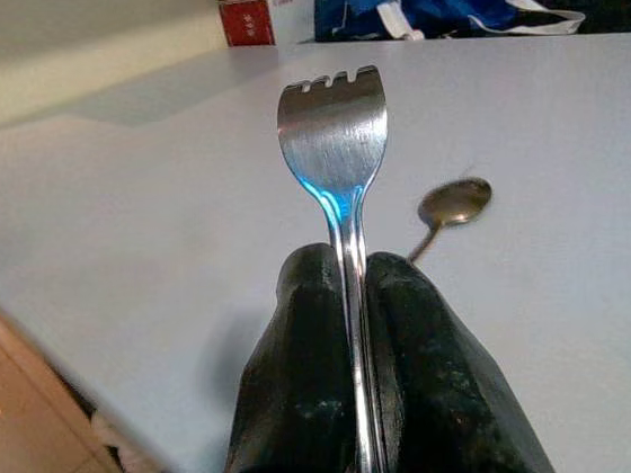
how much further is point 49,320 than the fork located at 335,148 from the cam
A) 2.2 inches
B) 3.4 inches
C) 5.2 inches
D) 1.4 inches
C)
the camera and point 180,321 less than 4 inches apart?
A) No
B) Yes
A)
how far apart the fork located at 335,148 and point 605,323
A) 3.7 inches
B) 9.0 inches
C) 13.9 inches
D) 5.8 inches
D)
Who's closer to the camera, point 349,286 or point 495,11?
A) point 349,286
B) point 495,11
A)
Estimate the camera's range to point 605,323.
A) 7.4 inches
B) 12.3 inches
A)
